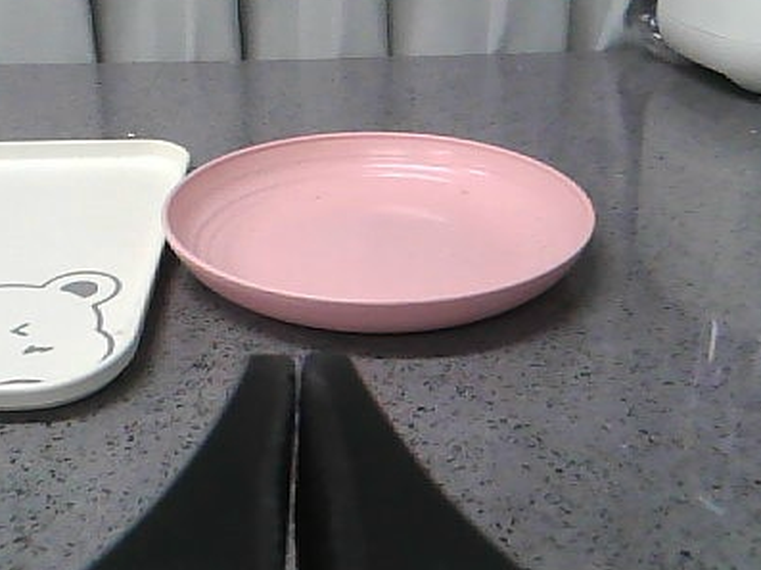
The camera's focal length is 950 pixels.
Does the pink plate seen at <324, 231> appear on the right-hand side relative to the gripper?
yes
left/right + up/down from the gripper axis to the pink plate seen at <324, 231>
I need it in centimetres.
Move 1.6 centimetres right and 11.4 centimetres down.
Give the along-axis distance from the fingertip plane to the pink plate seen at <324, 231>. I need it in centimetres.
32.0 centimetres or so.
